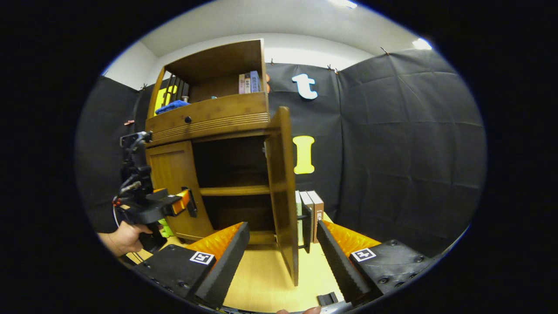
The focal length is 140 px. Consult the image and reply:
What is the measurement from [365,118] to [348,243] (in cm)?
104.0

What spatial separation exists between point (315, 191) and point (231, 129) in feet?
2.890

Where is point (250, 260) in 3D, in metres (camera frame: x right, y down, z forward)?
(-0.132, 0.512, 0.466)

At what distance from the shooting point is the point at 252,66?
0.691 metres

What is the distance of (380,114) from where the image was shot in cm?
71.7

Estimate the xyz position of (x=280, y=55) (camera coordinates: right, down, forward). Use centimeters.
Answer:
(0.9, -114.5, 98.4)

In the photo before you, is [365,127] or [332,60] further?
[332,60]

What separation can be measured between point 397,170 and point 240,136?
2.932 feet

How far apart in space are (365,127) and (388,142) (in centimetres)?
22.1

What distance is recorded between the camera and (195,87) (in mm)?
741

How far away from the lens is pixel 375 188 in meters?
0.792

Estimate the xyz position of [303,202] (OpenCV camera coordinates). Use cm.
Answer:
(9.9, 19.9, 55.6)

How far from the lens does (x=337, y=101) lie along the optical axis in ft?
3.484

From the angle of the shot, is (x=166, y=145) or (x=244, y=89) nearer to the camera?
(x=166, y=145)

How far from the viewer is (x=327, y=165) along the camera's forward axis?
1069mm

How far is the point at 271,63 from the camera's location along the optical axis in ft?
3.194

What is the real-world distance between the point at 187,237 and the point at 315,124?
1184 millimetres

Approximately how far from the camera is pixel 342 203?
110.3 centimetres

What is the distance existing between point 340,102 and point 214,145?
1099mm

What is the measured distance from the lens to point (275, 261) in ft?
1.501

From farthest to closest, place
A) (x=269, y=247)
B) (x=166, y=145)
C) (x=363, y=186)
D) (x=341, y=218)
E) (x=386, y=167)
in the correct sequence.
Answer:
(x=341, y=218) > (x=363, y=186) > (x=386, y=167) > (x=269, y=247) > (x=166, y=145)

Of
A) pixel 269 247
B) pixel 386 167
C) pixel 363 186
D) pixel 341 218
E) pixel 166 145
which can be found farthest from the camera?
pixel 341 218
